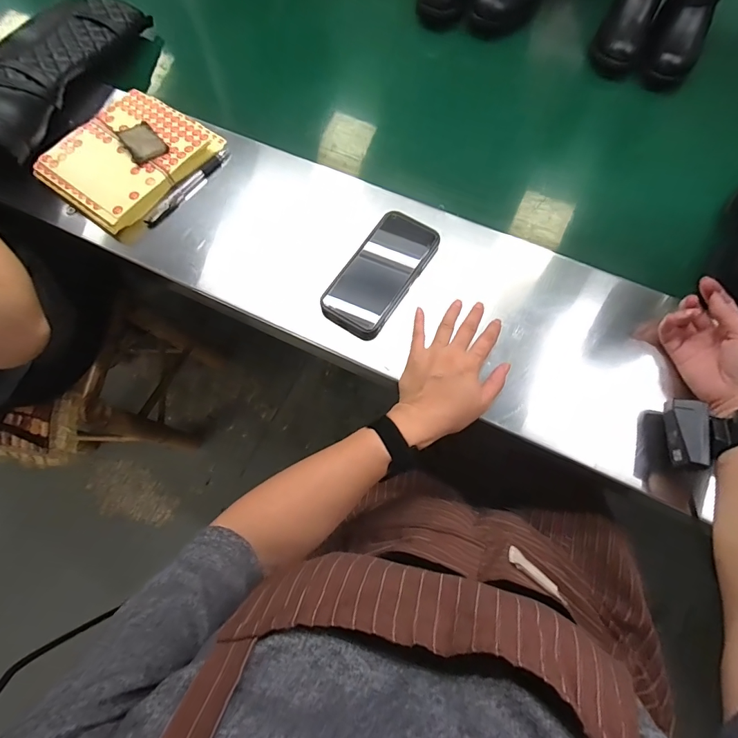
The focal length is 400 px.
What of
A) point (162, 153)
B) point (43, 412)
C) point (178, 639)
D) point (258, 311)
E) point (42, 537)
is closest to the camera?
point (178, 639)

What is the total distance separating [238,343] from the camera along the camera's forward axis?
124.5 centimetres

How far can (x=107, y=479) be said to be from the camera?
117.9cm

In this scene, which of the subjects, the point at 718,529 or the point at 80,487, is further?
the point at 80,487

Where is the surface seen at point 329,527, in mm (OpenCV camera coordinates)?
(-39, 158, 404)

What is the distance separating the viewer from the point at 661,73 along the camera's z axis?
604mm

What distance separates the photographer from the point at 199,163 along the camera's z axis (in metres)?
0.559

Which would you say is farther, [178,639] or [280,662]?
[178,639]

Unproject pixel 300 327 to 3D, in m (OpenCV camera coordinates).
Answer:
(-0.366, -0.219, 2.152)

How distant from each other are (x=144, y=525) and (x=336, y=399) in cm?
64.8

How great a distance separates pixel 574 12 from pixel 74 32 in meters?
1.215

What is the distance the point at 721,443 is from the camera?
1.285 ft

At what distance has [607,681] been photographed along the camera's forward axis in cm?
22.3

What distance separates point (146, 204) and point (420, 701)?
0.601 metres

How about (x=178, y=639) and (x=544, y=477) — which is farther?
(x=544, y=477)

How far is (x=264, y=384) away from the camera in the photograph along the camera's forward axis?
124.3 cm

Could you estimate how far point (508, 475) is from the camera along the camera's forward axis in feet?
1.967

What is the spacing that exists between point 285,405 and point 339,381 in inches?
7.20

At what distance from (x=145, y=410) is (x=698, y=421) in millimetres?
1001

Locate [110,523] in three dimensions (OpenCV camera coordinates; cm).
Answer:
(-74.5, 44.4, 116.3)

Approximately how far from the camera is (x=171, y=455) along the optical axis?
1.183 m

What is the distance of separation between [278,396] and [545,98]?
3.285 ft

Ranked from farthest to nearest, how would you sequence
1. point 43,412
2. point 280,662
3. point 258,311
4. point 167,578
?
point 258,311
point 43,412
point 167,578
point 280,662
